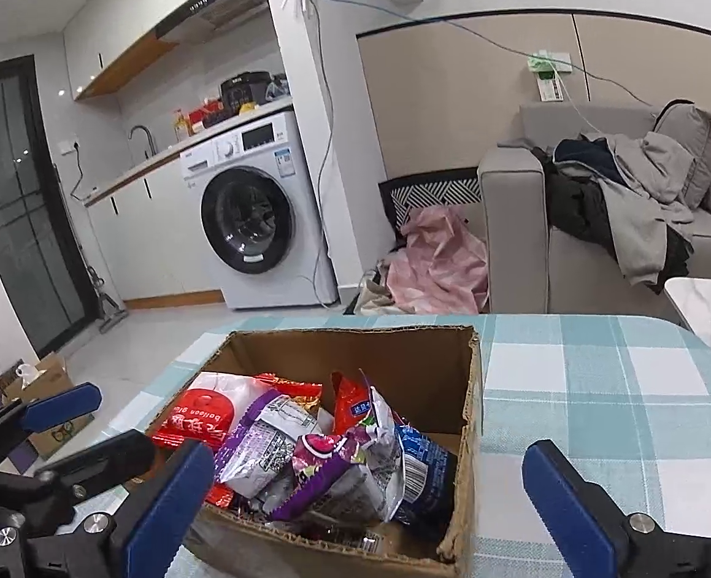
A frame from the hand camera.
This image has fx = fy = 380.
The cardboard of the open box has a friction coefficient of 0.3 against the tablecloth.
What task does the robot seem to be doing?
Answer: It seems to be packing or picking out snack packets at an open cardboard box.
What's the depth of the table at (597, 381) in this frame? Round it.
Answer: About 28 cm.
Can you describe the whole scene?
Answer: A gripper with blue pads reaches over a checked tablecloth where an open cardboard box holds colourful packets. Behind it are a kitchen counter with a white front-loading appliance, a sofa with clothes piled on it, and a heap of pink fabric in the corner.
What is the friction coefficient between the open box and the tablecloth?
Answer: The friction coefficient is 0.3.
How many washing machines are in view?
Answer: Just one
